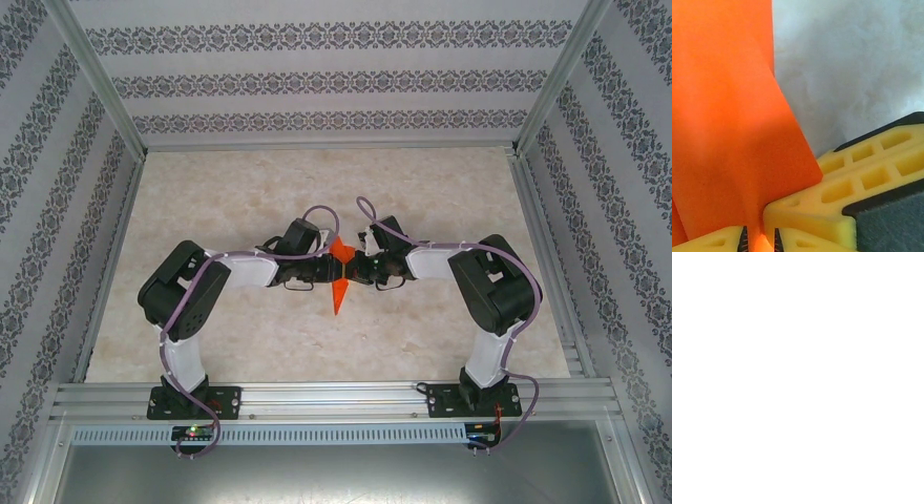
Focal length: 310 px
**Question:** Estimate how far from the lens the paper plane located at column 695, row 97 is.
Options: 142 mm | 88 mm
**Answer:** 88 mm

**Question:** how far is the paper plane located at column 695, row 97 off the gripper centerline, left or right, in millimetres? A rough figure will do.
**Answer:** Left 19 mm

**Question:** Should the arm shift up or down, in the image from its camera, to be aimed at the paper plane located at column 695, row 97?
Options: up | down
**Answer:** up

